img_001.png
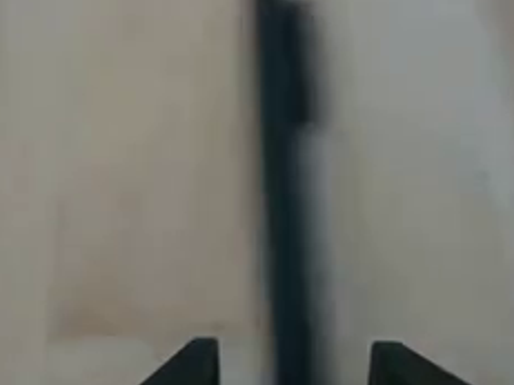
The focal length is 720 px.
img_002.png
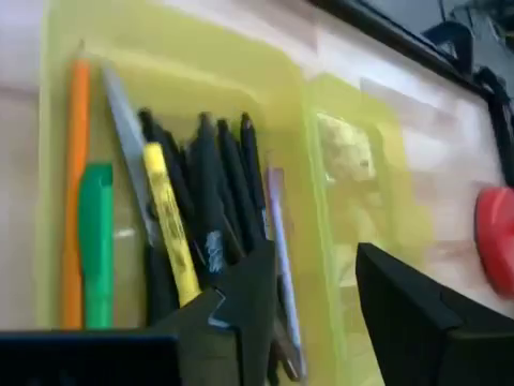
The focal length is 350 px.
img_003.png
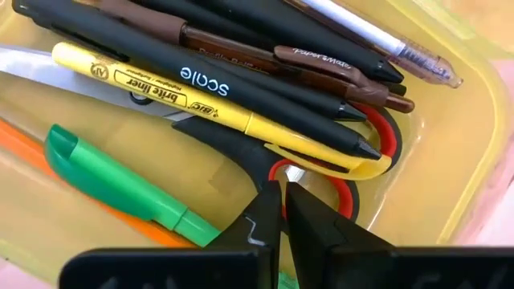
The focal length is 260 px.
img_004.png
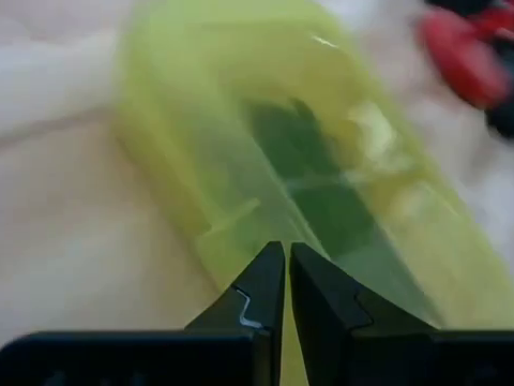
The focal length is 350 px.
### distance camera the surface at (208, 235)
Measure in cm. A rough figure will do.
Around 14 centimetres.

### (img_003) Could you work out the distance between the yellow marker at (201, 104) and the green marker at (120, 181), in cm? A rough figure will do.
Around 4 centimetres, point to point.

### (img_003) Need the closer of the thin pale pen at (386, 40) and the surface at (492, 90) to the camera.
That's the thin pale pen at (386, 40).

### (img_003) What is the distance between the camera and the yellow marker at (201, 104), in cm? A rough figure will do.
Roughly 10 centimetres from the viewpoint.

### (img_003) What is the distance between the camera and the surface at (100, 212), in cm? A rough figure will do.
Roughly 11 centimetres from the viewpoint.

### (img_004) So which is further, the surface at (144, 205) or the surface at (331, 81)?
The surface at (331, 81), it's more distant.

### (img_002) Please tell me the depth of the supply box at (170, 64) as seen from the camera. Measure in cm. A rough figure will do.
Depth: 20 centimetres.

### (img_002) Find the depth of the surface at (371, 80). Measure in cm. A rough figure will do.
I'd estimate 31 centimetres.

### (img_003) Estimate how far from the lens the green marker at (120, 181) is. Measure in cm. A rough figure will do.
It's about 10 centimetres away.

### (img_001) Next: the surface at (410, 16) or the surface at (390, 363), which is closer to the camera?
The surface at (390, 363), by the look of it.

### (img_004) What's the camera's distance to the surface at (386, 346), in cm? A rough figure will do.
Looks like 4 centimetres.

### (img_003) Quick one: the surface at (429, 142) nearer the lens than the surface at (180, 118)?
No

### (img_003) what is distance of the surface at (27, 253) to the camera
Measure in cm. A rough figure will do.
Estimated at 10 centimetres.

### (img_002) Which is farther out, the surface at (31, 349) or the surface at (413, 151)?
My answer is the surface at (413, 151).

